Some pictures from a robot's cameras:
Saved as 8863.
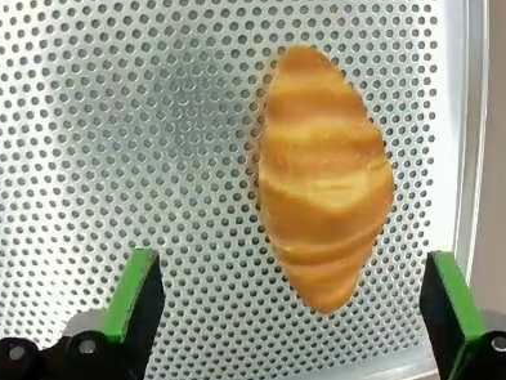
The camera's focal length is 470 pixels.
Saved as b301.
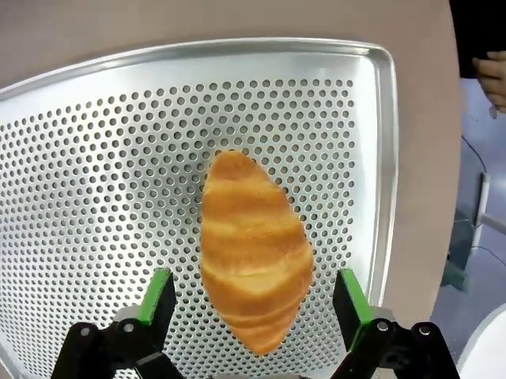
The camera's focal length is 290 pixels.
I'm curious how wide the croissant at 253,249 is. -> 65 mm.
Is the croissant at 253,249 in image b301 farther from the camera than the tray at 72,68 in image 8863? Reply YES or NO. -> NO.
